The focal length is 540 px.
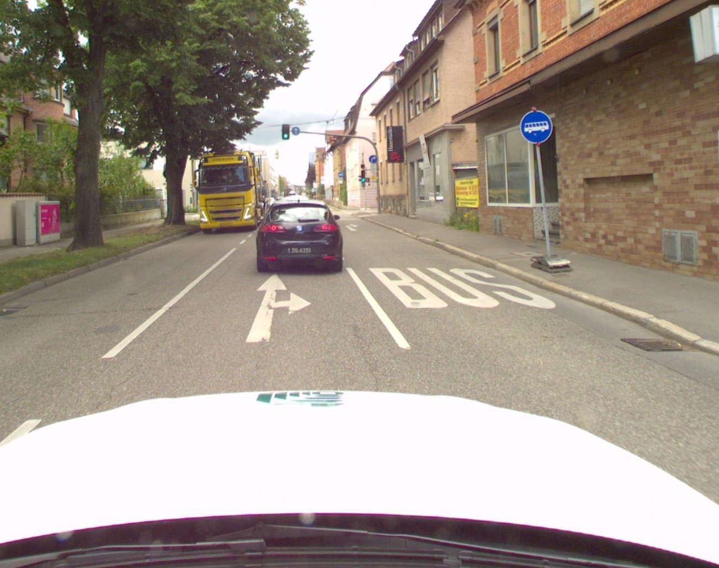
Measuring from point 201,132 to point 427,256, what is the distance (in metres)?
16.9

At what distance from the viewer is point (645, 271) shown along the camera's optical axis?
31.5 feet

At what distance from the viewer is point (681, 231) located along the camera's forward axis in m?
9.13

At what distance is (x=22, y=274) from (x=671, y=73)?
11.9 m

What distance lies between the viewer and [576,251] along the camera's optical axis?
12.2m

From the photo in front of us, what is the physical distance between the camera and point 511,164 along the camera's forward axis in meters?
17.7

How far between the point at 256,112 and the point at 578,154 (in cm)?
2209

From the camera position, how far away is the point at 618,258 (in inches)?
430

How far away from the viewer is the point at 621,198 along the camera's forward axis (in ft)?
35.3

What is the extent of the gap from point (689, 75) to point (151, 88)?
20123 millimetres

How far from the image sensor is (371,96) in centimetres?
5037

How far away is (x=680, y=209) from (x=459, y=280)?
3577mm

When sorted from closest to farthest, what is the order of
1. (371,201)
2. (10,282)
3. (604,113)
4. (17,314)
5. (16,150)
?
(17,314)
(10,282)
(604,113)
(16,150)
(371,201)

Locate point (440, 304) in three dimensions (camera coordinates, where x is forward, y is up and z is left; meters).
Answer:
(7.80, -0.23, -1.07)

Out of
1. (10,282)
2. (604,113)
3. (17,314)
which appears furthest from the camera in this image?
(604,113)

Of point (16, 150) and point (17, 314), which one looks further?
point (16, 150)

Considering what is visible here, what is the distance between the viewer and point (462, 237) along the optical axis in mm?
16923

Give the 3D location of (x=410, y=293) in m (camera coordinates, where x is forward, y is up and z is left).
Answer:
(8.55, -0.10, -0.72)

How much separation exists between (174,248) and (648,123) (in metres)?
13.5

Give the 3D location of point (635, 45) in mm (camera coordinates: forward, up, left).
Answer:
(8855, 3879, -4468)

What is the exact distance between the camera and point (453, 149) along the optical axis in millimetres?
21362

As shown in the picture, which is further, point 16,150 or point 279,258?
point 16,150

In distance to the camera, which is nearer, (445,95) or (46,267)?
(46,267)
